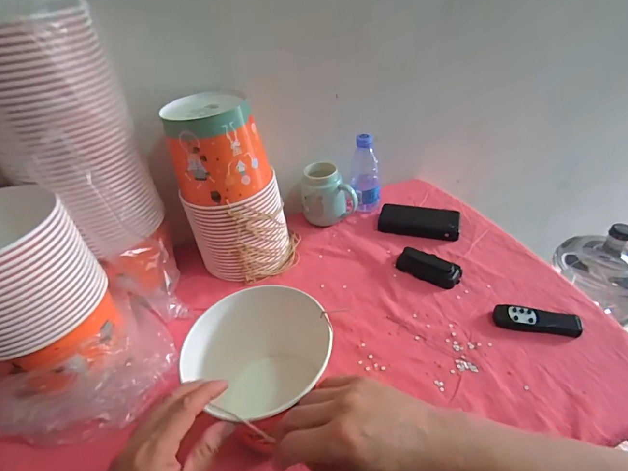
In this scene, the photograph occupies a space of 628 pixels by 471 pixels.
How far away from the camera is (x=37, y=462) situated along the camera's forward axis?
17.24 inches

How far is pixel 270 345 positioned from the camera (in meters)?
0.496

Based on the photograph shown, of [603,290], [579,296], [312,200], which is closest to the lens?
[579,296]

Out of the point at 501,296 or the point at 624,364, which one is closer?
the point at 624,364

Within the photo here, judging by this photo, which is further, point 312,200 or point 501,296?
point 312,200

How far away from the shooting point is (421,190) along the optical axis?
0.844 meters

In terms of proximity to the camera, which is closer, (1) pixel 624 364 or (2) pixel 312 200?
(1) pixel 624 364

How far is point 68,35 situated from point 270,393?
48.3 cm

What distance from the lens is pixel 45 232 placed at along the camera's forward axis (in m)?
0.446

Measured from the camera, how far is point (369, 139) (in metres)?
0.712

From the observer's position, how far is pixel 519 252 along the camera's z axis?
650mm

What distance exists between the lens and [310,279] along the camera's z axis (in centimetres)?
64.7

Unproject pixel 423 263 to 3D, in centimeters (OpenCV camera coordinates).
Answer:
(19.1, 4.8, 63.3)

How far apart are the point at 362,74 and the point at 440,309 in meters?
0.600

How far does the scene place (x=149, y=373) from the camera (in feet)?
1.666

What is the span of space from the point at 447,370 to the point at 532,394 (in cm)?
10.5

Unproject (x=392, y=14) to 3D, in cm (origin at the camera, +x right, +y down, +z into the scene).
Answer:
(17.7, -49.4, 81.6)

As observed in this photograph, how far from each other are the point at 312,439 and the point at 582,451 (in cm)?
22.9

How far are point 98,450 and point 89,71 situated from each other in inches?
18.18

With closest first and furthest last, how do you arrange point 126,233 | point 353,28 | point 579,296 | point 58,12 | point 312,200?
point 58,12 → point 126,233 → point 579,296 → point 312,200 → point 353,28

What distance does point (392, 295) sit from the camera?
23.77 inches

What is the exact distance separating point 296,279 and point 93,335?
308 millimetres

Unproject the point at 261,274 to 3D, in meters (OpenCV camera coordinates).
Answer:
(-0.095, 0.070, 0.665)
